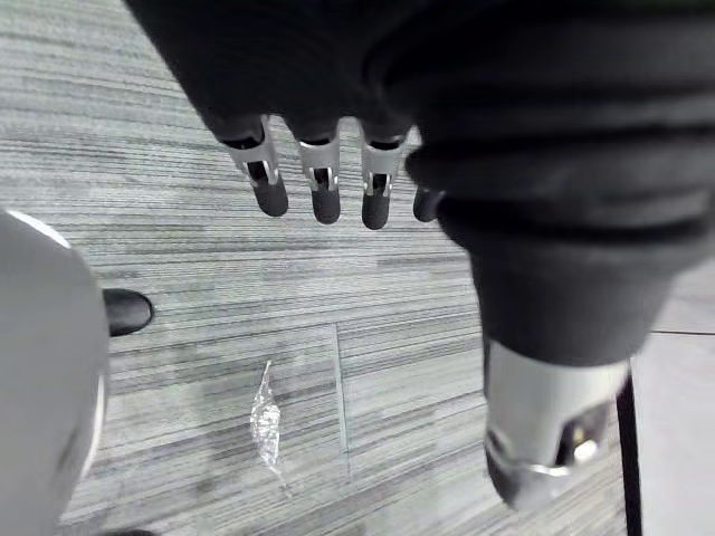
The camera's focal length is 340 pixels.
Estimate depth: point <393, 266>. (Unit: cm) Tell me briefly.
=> In camera coordinates, point <393, 266> has a depth of 67.8 cm.
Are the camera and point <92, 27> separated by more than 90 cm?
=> Nope.
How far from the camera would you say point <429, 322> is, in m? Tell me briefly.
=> The distance from the camera to point <429, 322> is 0.723 m.
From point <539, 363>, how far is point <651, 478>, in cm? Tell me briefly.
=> Point <539, 363> and point <651, 478> sit about 137.7 cm from each other.
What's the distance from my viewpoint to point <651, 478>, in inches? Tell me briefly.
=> Relative to the camera, point <651, 478> sits at a depth of 40.0 in.
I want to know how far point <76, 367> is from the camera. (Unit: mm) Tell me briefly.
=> From the lens, point <76, 367> is about 149 mm away.
